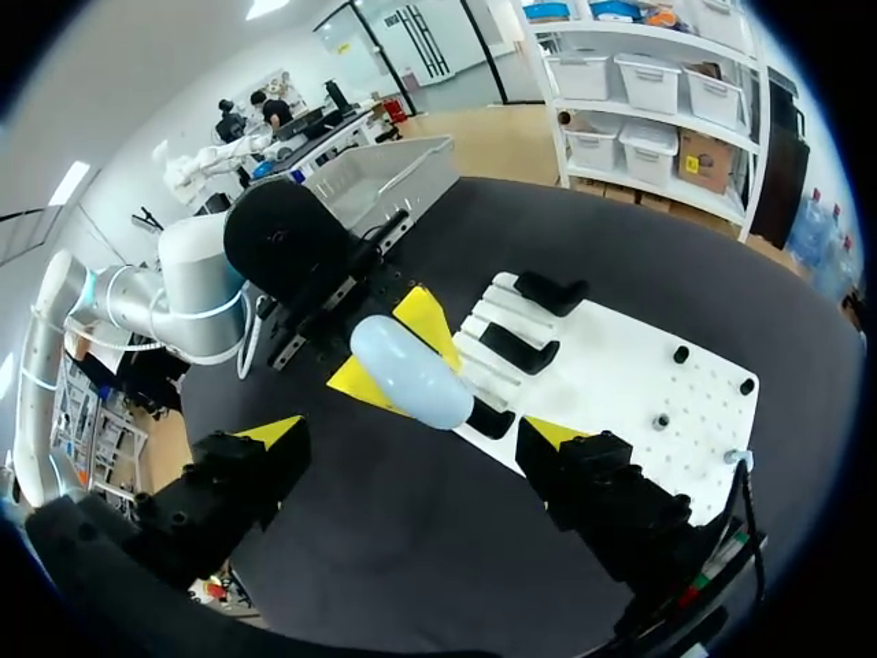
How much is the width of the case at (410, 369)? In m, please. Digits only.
0.023
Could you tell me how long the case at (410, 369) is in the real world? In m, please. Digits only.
0.057
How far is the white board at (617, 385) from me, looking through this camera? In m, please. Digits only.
0.182
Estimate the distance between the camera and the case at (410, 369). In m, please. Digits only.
0.099
